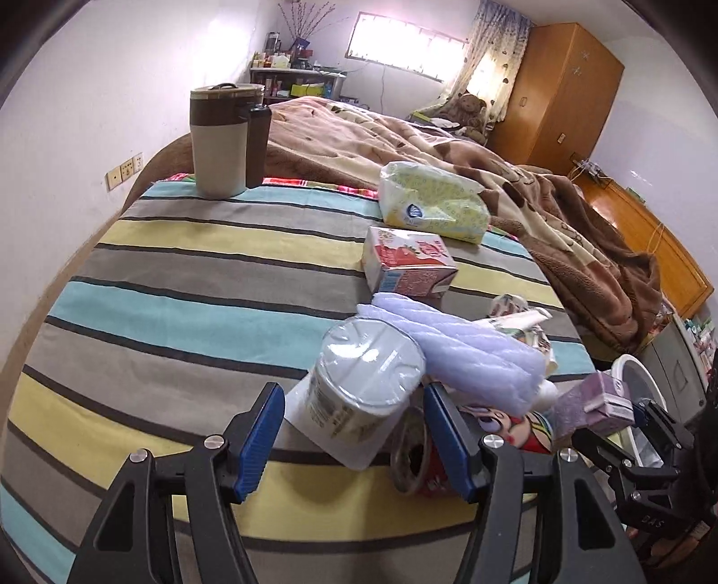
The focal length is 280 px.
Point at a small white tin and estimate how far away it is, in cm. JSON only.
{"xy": [364, 382], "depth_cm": 10.0}
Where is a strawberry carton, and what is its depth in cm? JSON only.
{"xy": [406, 267], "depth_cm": 20.6}
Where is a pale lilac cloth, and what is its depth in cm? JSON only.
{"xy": [471, 355], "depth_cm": 11.3}
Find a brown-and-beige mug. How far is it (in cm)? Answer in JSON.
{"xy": [225, 139], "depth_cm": 21.1}
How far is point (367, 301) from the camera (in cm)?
21.7
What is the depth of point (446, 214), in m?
0.301
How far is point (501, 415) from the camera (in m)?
0.121
